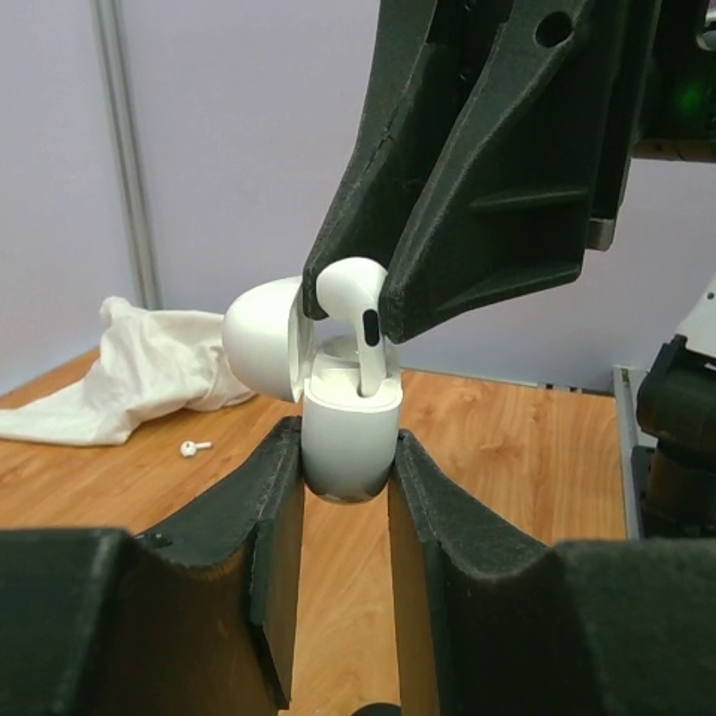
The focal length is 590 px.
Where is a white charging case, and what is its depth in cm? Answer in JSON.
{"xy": [348, 428], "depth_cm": 11.2}
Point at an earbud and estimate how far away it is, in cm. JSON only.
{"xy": [351, 282], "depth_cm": 12.2}
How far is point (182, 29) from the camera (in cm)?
79.1
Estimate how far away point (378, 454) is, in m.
0.116
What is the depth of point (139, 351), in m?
0.639
